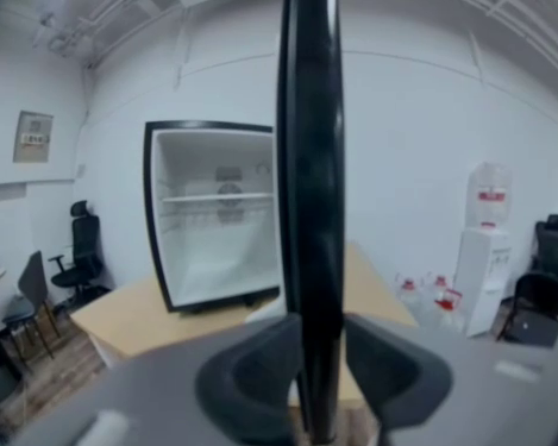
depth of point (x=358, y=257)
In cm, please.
Approx. 81.0 cm.
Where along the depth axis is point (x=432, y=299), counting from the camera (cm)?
Approx. 74.2 cm.
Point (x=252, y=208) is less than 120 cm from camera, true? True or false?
True.
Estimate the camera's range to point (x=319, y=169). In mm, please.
Approx. 98 mm.
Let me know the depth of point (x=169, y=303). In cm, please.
Approx. 42.0 cm.
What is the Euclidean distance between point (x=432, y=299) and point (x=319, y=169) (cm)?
Approx. 116.2 cm.
